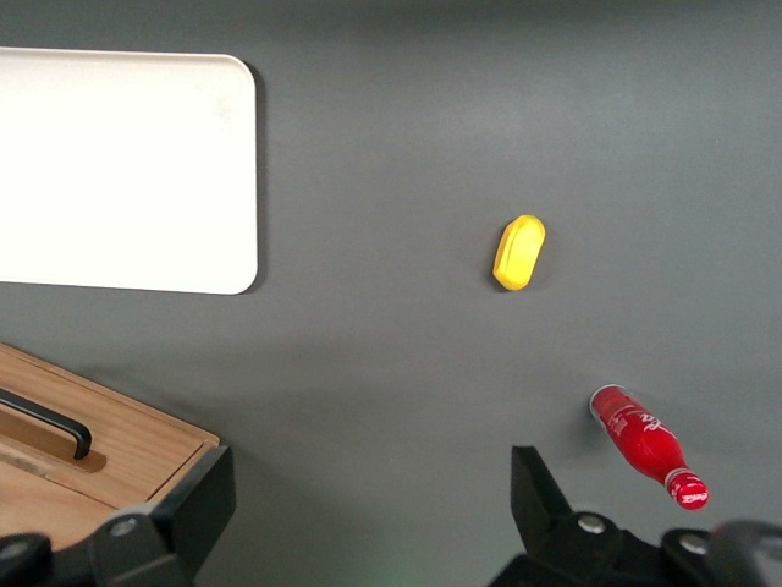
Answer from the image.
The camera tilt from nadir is 11°.
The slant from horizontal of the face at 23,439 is 87°.
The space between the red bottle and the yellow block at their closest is 0.164 meters.
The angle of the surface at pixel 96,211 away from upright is 90°.
